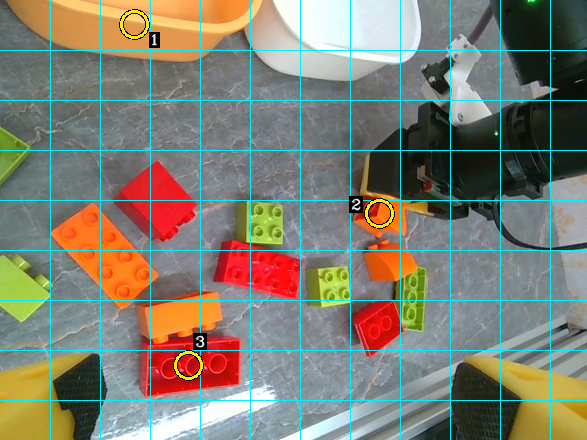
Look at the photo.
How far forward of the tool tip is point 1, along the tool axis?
~0.176 m

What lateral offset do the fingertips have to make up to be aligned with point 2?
right: 0.090 m

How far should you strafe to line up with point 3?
left: 0.059 m

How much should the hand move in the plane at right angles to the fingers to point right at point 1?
left: 0.084 m, up: 0.085 m

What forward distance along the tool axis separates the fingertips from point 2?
~0.243 m

